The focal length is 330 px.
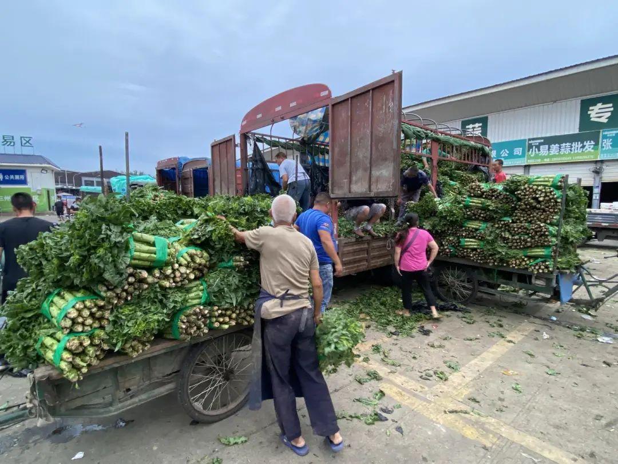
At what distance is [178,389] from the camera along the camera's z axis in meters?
2.89

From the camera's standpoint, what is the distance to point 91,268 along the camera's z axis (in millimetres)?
2221

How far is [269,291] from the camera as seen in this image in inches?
108

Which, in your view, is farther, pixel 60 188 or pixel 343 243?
pixel 60 188

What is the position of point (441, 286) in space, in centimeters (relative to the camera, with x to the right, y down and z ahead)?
(293, 119, 725)

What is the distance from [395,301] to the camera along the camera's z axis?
6621 mm

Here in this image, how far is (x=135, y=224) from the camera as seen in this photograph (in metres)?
2.77

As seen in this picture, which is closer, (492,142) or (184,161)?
(184,161)

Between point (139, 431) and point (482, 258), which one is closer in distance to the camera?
point (139, 431)

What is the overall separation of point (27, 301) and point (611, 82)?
66.7 ft

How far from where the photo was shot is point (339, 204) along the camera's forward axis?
28.5ft

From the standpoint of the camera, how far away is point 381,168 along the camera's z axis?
4969 mm

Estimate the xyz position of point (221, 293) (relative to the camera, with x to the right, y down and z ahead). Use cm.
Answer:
(-77, 54, 291)

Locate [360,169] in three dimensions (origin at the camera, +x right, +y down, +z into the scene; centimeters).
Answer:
(84, -101, 534)

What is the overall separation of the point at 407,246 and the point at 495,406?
289 cm

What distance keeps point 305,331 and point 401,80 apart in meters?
3.75

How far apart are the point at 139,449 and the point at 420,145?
8347 mm

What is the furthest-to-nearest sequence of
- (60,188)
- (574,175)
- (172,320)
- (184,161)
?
(60,188) → (574,175) → (184,161) → (172,320)

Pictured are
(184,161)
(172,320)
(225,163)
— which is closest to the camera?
(172,320)

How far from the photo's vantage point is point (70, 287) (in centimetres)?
241

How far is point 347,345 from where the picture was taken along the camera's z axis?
274 cm

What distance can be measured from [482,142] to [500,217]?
7.50m

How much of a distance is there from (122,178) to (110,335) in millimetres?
11638
